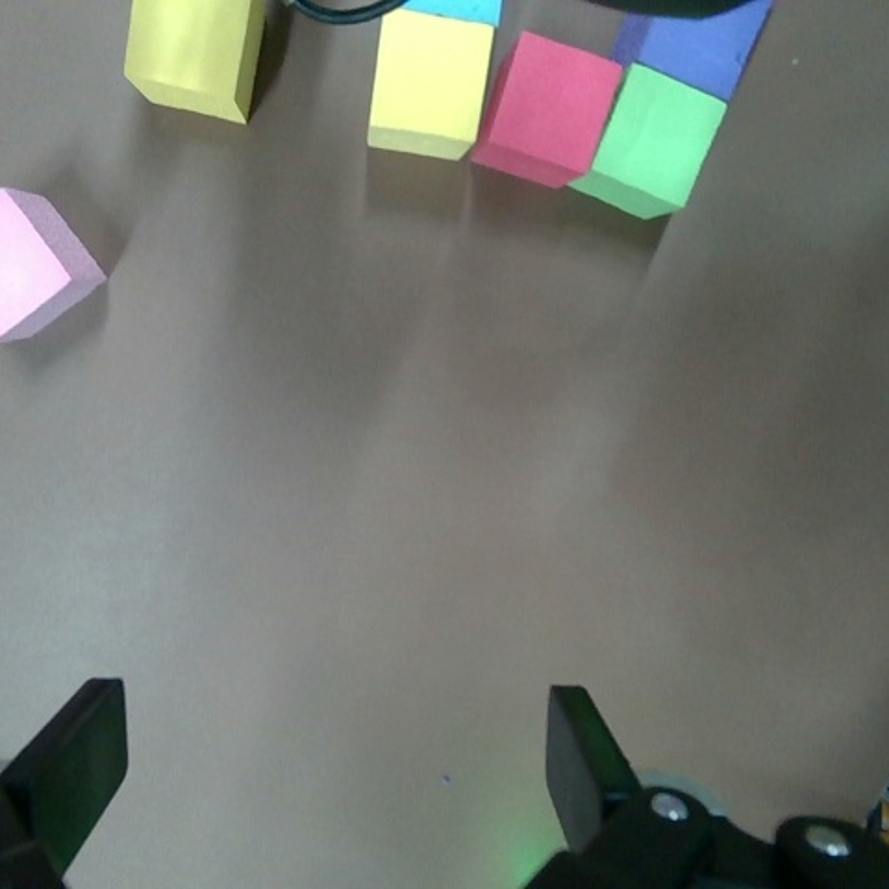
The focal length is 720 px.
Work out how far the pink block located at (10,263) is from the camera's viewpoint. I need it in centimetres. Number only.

39.4

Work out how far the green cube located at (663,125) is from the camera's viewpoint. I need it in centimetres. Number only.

39.8

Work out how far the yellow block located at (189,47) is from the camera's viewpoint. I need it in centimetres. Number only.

37.5

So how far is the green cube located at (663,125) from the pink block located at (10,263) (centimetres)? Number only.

37.1

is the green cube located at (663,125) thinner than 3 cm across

no

